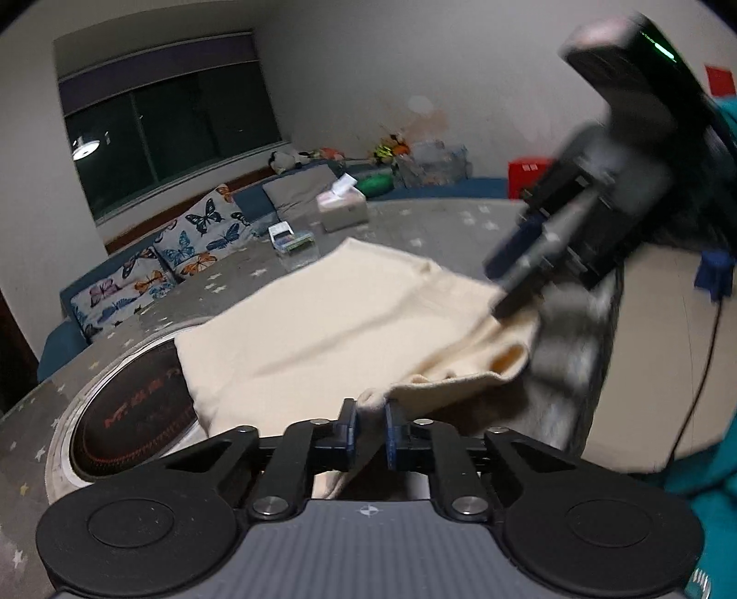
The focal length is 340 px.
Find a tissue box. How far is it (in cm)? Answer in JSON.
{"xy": [344, 211], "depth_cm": 59.2}
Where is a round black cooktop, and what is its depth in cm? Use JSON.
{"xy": [142, 410], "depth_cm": 28.5}
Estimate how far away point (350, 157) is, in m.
2.700
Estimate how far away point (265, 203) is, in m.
2.224
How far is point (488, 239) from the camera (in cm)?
40.6
